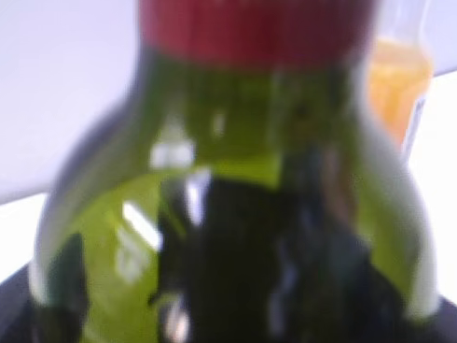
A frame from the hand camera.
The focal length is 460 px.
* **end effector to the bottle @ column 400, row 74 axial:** 3.8 in
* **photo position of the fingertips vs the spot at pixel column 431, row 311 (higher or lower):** higher
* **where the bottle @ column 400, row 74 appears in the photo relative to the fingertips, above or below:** above
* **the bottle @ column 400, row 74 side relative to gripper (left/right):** right
